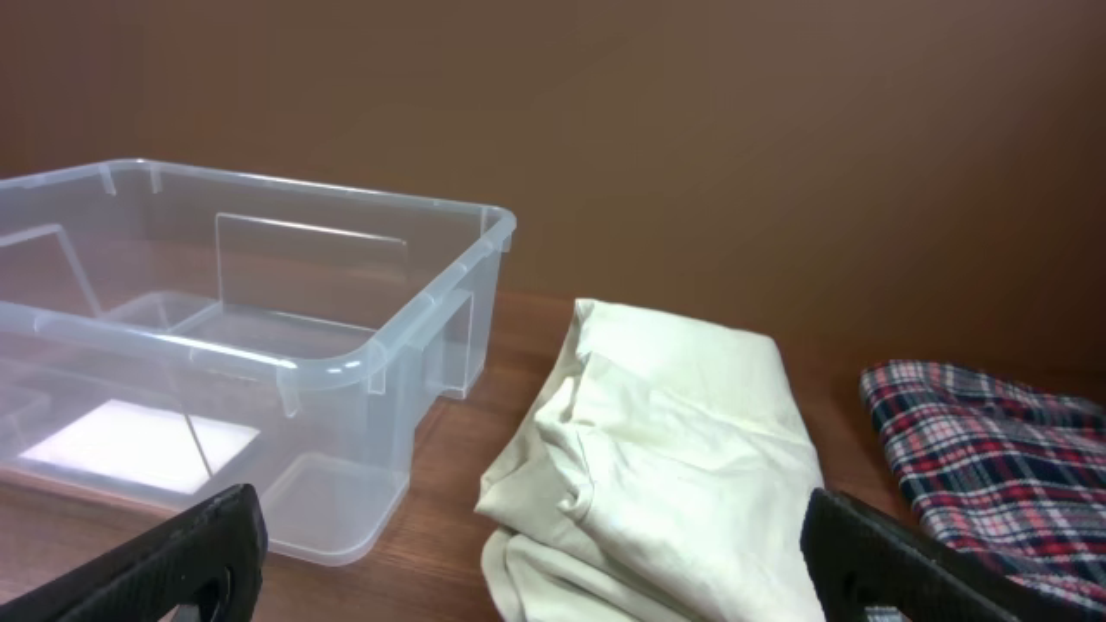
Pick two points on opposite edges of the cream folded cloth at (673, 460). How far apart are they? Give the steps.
Actual size ≈ 19.7 cm
Edge pixels: (495, 460), (818, 460)
Apparent size = 818 − 495 = 323 px
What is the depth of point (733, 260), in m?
0.584
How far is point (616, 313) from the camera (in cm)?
44.3
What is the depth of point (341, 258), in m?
0.502
